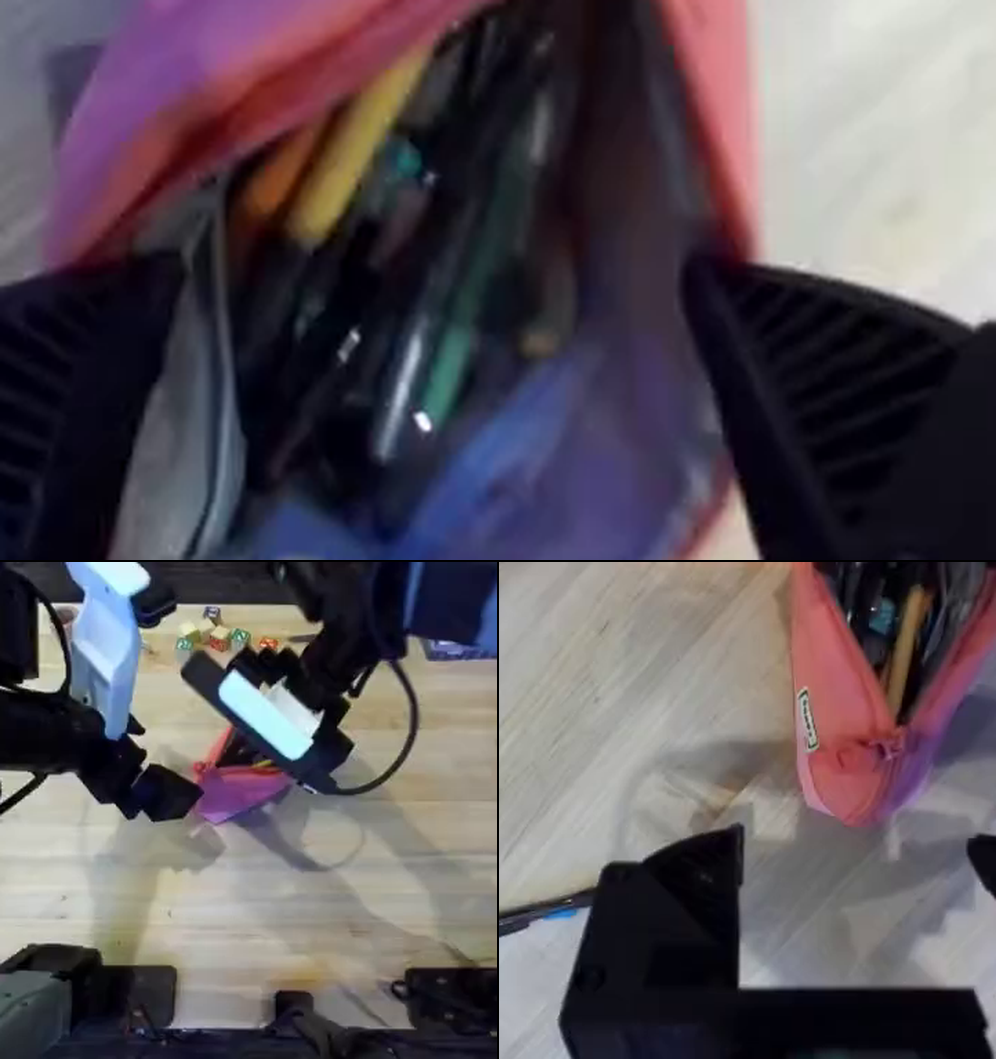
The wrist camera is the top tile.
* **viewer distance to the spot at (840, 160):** 0.33 m
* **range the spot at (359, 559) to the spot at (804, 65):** 0.18 m
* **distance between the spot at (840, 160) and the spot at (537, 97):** 0.14 m
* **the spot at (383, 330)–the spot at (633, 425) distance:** 0.06 m
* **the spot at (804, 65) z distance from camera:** 0.31 m
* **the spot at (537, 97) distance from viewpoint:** 0.23 m
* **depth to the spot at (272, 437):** 0.26 m
